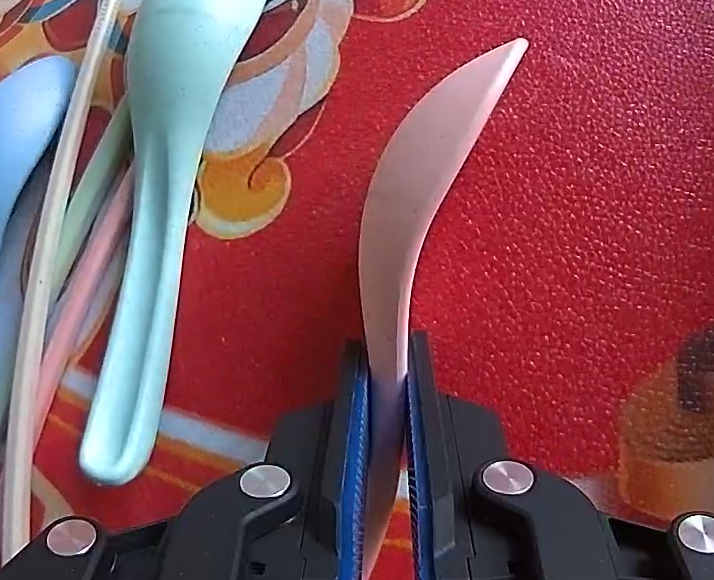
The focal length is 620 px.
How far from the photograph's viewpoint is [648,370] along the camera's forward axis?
119mm

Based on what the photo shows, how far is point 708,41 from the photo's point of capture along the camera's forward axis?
0.405 ft

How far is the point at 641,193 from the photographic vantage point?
124 mm

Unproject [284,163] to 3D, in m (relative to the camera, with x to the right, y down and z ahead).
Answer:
(-0.018, -0.030, 0.146)

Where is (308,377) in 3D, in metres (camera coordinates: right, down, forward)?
(-0.011, 0.020, 0.137)

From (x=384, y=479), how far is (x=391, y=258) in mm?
46

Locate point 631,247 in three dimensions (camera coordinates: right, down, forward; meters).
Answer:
(0.059, -0.008, 0.123)

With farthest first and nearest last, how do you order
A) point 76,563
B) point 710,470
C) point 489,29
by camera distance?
point 489,29
point 710,470
point 76,563

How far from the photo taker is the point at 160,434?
144mm

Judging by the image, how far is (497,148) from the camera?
134 mm

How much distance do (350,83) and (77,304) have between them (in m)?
0.092

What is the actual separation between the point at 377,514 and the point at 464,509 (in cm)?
4.7

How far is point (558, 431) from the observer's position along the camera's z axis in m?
0.122

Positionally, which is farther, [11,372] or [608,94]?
[11,372]

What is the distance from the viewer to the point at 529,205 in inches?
5.12

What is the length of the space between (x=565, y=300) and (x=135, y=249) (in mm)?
100

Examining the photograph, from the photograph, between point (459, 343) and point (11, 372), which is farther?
point (11, 372)

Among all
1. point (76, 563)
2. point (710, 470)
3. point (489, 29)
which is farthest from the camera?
point (489, 29)

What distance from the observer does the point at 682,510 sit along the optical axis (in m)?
0.113

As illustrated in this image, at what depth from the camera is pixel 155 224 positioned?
14.4cm

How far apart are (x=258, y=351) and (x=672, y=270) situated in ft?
0.307

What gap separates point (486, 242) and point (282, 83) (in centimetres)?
6.5

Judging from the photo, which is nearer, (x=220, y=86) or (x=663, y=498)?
(x=663, y=498)
